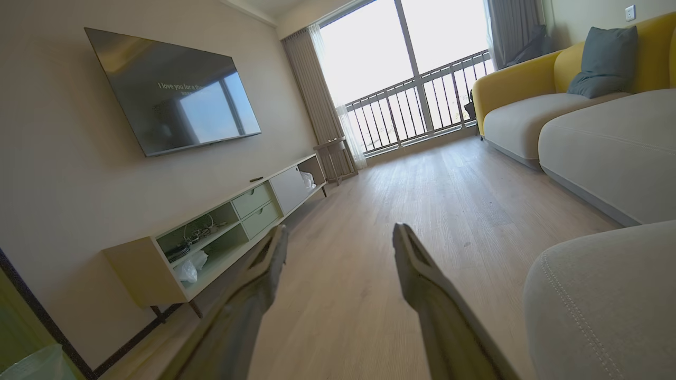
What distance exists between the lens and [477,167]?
207.6cm

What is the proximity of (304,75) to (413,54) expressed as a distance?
1529 millimetres

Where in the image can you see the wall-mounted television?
[175, 89]

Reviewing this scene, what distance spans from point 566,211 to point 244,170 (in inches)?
86.33

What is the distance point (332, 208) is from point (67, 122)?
71.98 inches

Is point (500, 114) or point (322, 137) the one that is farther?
point (322, 137)

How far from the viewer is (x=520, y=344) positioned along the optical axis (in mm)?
655

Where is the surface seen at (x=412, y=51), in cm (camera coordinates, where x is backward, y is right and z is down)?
(-355.6, 102.7, -190.4)

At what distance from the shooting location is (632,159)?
720 mm

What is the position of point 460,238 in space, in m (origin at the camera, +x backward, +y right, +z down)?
(-1.218, 0.570, 0.221)

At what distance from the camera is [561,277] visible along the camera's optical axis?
37.7cm

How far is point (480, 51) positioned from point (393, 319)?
368.6cm

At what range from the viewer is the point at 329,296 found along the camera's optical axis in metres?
1.153

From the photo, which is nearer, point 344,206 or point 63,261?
point 63,261

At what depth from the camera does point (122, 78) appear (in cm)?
151.2

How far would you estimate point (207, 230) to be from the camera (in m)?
1.576

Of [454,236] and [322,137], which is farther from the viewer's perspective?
[322,137]

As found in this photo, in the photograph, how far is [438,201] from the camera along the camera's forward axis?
5.637ft
